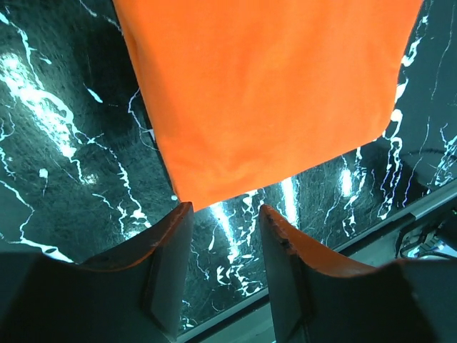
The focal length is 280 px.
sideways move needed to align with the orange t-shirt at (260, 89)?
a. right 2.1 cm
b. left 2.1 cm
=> a
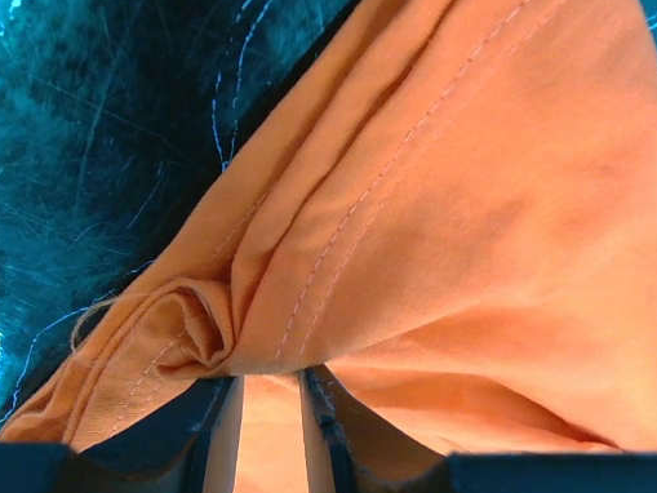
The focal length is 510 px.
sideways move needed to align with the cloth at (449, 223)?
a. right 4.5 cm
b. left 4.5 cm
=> a
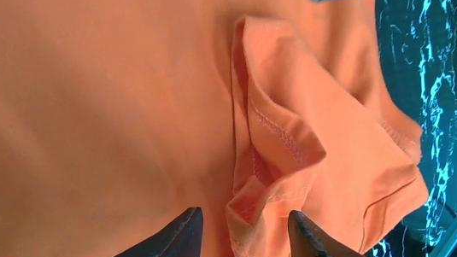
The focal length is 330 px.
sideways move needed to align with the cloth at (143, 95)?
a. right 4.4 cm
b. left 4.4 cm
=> b
